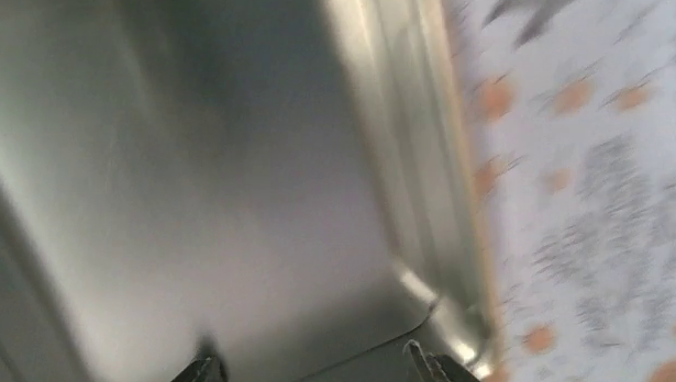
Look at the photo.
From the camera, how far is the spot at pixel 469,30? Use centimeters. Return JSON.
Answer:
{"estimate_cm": 20.9}
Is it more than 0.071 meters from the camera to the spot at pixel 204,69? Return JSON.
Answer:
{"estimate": true}
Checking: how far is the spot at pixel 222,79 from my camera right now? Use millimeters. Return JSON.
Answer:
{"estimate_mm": 180}
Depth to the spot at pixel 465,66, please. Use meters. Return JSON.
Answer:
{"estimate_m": 0.212}
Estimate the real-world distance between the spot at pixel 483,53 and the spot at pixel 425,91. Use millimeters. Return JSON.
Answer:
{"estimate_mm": 31}
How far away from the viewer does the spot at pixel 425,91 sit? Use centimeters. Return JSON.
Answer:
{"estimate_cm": 20.9}
